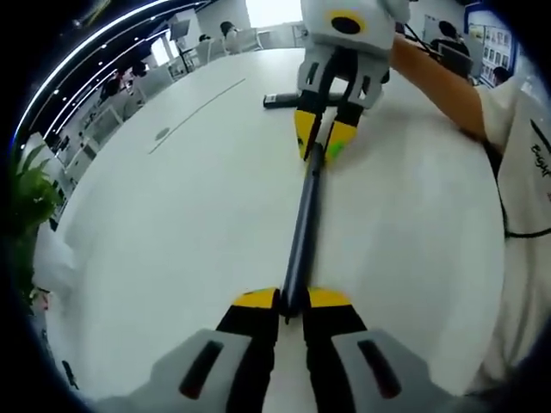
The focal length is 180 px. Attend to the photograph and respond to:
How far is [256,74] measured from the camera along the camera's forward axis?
382 mm

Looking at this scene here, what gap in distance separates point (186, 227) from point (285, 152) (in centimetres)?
13.5

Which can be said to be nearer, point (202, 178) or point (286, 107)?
point (202, 178)

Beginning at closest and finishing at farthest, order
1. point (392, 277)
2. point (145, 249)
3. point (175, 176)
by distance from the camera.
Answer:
point (392, 277), point (145, 249), point (175, 176)

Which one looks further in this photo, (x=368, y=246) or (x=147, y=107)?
(x=147, y=107)

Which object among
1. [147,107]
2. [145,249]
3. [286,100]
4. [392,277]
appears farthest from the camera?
[147,107]

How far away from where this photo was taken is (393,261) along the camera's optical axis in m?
0.12

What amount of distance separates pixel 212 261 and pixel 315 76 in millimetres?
197

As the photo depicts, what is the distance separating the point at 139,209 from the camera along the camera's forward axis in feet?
0.63

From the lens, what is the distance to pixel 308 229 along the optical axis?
0.451 feet

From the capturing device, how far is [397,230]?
0.449 feet

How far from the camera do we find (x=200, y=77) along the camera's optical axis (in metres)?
0.52

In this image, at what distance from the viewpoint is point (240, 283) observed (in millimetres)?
132

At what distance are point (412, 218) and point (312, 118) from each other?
13.3 cm

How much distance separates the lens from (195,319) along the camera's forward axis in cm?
11.9

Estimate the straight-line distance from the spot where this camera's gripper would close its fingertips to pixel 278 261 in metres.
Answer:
0.02

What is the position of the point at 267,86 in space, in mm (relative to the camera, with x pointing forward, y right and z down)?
(316, -43, -258)

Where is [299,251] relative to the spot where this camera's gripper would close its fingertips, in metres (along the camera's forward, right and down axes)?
(0.006, 0.011, -0.019)

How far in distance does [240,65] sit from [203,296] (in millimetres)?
693

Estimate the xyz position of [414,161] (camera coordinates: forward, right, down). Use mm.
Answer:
(172, 151, -57)

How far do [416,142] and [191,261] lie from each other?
300mm

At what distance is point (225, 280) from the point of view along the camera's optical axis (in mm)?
135

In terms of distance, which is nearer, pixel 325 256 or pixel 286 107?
pixel 325 256

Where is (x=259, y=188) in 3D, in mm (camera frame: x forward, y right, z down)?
(178, -28, -21)

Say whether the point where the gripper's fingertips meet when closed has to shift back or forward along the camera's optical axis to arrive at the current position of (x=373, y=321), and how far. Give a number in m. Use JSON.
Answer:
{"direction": "back", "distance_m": 0.020}

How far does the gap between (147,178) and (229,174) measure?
0.16 meters

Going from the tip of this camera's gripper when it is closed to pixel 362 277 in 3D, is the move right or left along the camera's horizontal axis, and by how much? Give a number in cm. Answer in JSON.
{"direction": "right", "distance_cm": 6.0}
